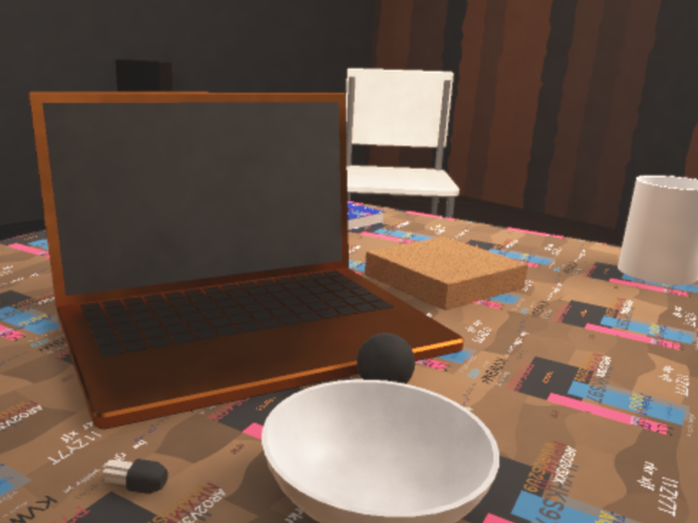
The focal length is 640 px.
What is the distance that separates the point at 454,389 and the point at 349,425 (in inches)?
4.54

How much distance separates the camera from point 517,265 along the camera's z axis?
68.8 cm

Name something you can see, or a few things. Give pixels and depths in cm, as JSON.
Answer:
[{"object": "mug", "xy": [675, 229], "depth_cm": 72.3}, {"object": "plug", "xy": [136, 475], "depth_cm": 33.8}, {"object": "box", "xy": [445, 272], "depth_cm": 65.3}, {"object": "bowl", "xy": [379, 457], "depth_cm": 38.3}]

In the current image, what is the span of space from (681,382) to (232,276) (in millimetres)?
403

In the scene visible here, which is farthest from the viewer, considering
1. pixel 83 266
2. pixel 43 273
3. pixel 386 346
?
pixel 43 273

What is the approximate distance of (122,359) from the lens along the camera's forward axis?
0.465 m

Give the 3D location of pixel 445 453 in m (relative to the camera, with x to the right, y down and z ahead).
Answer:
(0.056, 0.113, 0.374)

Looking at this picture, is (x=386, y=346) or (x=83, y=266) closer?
(x=386, y=346)

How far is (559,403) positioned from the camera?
0.469m

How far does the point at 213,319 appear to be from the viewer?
54.3 cm

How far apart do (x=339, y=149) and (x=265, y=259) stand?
5.52 inches

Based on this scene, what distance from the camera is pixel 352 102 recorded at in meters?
2.617

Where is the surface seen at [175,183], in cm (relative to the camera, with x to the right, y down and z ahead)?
(-16.3, -7.3, 59.0)

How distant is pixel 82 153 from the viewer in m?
0.545

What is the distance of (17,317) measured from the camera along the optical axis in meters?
0.552

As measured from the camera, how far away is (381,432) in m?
0.394

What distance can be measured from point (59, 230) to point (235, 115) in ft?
0.640

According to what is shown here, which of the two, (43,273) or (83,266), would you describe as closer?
(83,266)
